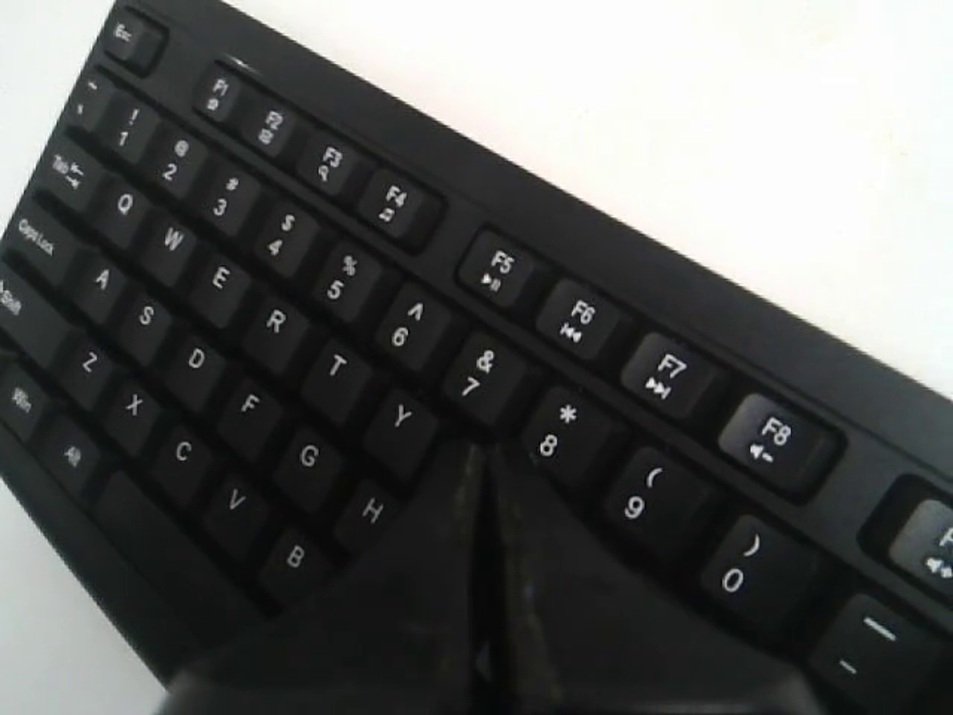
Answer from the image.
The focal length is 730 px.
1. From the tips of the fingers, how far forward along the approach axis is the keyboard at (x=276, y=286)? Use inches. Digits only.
2.4
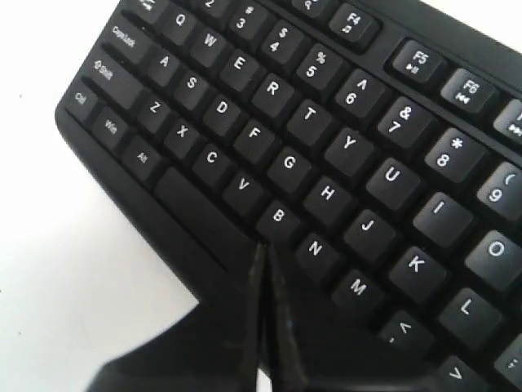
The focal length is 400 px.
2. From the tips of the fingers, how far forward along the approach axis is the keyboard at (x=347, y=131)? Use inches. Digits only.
1.7
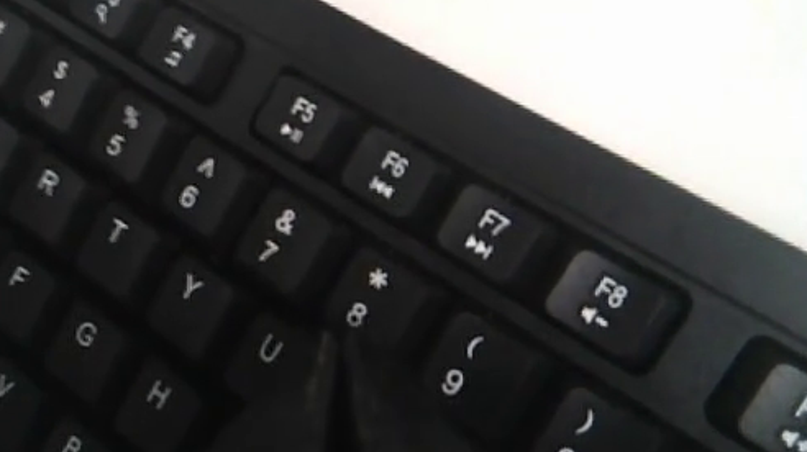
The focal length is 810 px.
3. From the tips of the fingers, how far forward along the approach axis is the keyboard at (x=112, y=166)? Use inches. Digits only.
1.8
